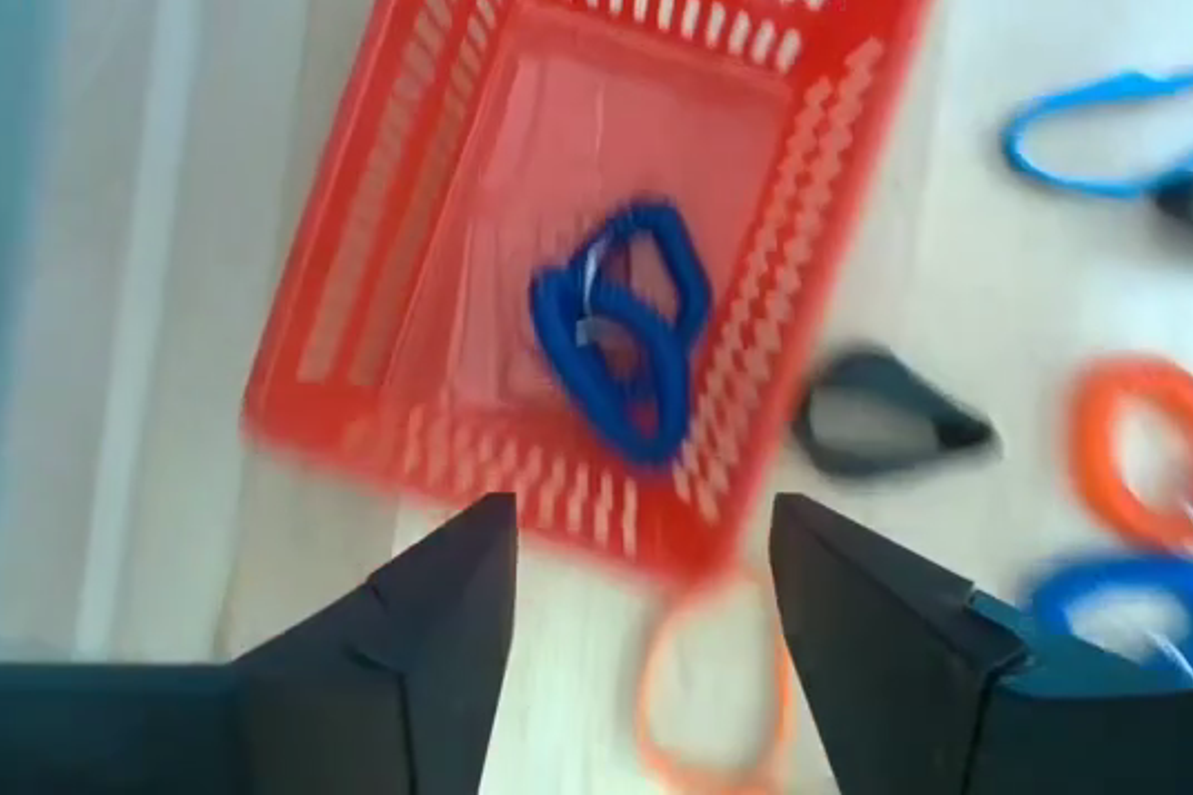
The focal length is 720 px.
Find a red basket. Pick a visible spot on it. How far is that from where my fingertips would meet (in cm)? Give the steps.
Where the fingertips would meet: at (643, 527), depth ≈ 11.0 cm
Red basket: at (541, 105), depth ≈ 21.1 cm
Ahead = object depth − fingertip depth = 21.1 − 11.0 = 10.1 cm
Right of the fingertips ≈ -2.0 cm
Down from the fingertips ≈ -10.6 cm
Total distance = √(ahead² + right² + down²) = √(10.1² + (-2.0)² + (-10.6)²) = 14.8 cm
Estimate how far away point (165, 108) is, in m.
0.22
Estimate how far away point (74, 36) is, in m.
0.22
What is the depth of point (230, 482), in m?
0.22
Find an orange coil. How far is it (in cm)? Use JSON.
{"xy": [1120, 379], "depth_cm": 20.4}
